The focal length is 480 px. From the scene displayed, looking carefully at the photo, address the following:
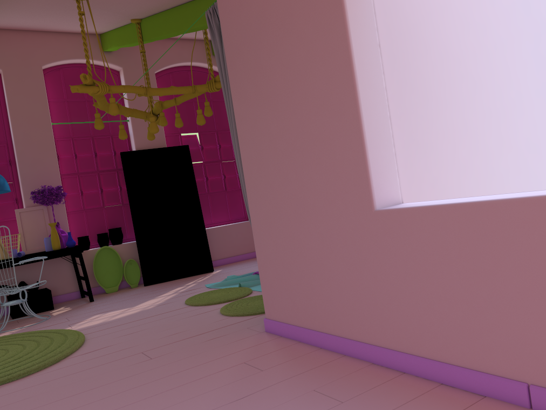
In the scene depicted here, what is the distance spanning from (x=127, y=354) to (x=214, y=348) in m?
0.77

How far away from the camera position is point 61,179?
24.8 feet

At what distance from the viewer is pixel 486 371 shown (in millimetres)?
2257

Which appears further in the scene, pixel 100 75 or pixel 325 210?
pixel 100 75

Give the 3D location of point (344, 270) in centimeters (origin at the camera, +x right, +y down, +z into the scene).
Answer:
(45, 41, 302)

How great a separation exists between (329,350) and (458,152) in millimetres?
1613

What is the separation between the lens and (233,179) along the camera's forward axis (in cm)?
921

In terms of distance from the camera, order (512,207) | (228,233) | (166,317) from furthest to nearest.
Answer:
(228,233), (166,317), (512,207)

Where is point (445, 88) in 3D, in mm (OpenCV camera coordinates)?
(1173, -793, 3268)

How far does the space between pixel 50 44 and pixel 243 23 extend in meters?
5.09

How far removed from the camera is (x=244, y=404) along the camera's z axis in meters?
2.58

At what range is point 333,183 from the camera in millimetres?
2997

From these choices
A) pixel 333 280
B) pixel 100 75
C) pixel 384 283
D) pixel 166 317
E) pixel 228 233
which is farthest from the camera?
pixel 228 233

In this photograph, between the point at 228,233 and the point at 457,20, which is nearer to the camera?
the point at 457,20

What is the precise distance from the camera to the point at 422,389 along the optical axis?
95.9 inches

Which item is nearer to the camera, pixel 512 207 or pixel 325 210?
pixel 512 207

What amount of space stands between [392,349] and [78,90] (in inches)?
146

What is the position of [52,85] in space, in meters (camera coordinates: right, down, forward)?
(-3.48, -1.88, 7.58)

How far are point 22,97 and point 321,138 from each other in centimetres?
588

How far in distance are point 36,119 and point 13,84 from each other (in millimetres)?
580

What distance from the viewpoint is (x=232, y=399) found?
2670mm

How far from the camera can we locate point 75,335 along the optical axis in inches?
181

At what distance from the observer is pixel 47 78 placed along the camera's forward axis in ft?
24.8
